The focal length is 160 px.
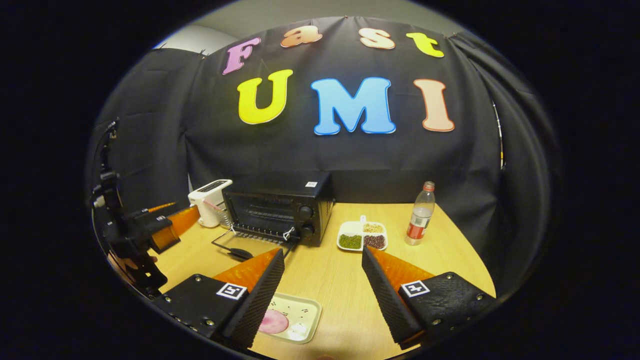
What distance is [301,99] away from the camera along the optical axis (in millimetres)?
596

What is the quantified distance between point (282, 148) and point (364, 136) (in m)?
0.361

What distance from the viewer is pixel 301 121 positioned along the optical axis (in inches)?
24.72

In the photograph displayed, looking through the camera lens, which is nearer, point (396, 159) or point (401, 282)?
point (401, 282)

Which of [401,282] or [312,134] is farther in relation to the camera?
[312,134]

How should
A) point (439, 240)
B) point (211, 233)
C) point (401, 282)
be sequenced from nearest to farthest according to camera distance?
1. point (401, 282)
2. point (439, 240)
3. point (211, 233)

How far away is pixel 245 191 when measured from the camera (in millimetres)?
444

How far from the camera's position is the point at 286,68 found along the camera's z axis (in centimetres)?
55.6

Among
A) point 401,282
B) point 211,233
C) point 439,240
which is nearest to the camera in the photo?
point 401,282

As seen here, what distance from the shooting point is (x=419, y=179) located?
0.589 meters

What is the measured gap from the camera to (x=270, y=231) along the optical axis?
17.84 inches

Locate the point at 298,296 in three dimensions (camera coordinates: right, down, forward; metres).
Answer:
(-0.049, 0.273, 0.259)

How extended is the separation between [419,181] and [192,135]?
1.367 meters

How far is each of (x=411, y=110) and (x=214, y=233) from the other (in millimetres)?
964

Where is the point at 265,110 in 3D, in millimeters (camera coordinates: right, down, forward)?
(-259, -385, 635)

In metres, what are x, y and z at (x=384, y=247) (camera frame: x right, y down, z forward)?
(0.179, 0.205, 0.397)

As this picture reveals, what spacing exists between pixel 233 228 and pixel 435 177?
0.831 metres

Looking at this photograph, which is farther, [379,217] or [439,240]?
[379,217]

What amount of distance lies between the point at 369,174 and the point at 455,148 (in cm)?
43.2

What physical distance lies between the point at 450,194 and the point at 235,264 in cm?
89.2

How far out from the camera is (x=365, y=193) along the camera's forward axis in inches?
26.30

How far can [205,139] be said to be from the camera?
2.503ft

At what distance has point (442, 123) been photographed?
487 millimetres
